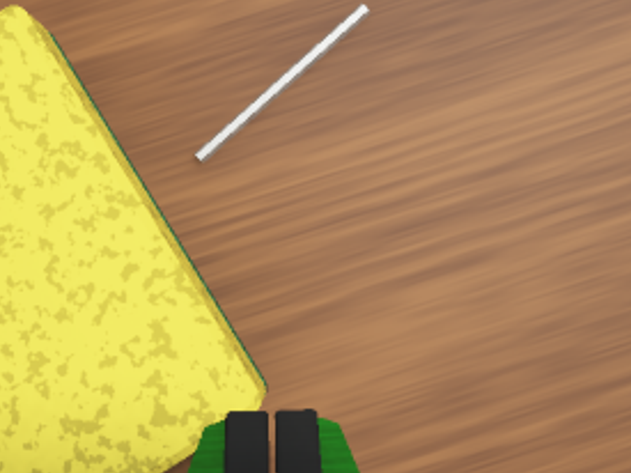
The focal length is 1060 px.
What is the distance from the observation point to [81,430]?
22.3 centimetres

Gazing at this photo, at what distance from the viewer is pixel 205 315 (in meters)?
0.225

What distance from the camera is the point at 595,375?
0.250 meters

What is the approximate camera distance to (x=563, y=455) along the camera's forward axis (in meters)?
0.249

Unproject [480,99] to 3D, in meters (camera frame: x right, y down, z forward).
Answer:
(0.040, -0.033, 0.253)

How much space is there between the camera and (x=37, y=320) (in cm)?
22.4

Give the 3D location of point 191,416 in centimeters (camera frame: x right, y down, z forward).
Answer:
(-2.6, 3.7, 22.3)

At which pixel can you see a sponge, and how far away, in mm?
[12,285], 224 mm

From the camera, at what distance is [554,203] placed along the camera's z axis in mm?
252

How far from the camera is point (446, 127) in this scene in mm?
252

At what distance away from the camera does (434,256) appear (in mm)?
251
